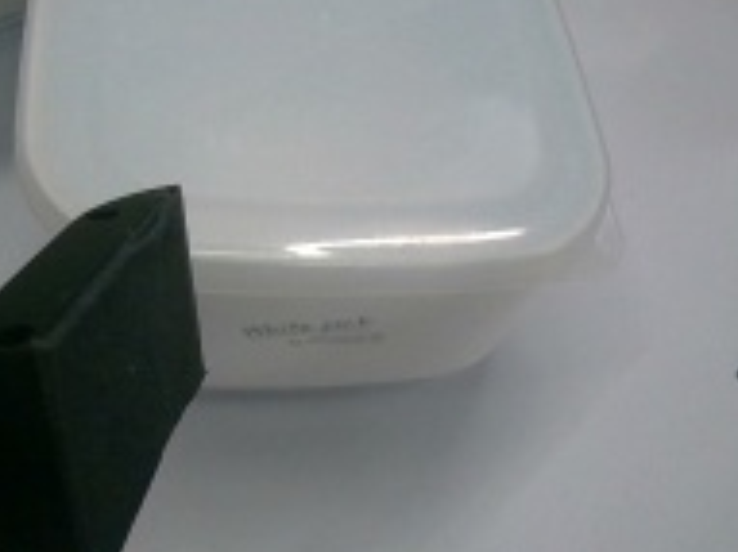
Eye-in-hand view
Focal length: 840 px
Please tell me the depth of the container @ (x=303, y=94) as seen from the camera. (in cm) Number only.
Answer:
16.3
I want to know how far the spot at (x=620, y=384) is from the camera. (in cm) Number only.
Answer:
21.6
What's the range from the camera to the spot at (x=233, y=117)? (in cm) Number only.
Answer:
15.7
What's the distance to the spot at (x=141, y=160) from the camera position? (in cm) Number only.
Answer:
14.8
